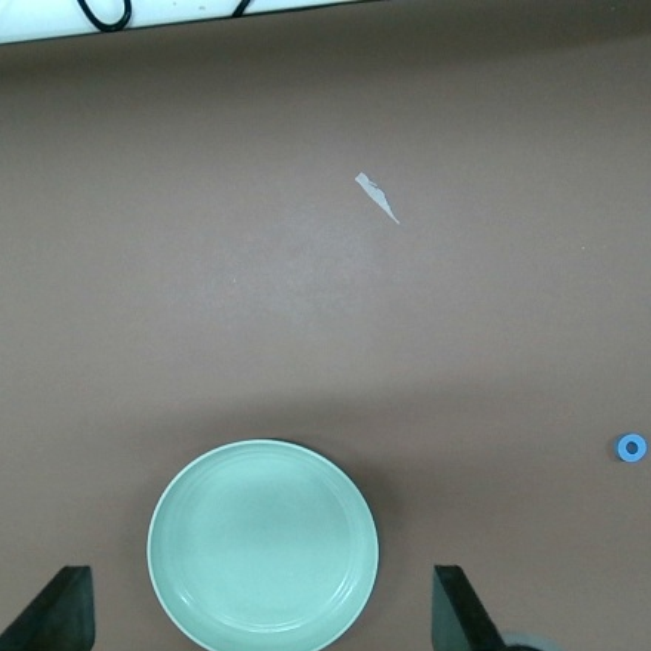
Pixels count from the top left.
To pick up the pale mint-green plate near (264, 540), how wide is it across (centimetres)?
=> 19.6 centimetres
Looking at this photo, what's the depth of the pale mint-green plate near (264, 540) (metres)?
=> 0.511 metres
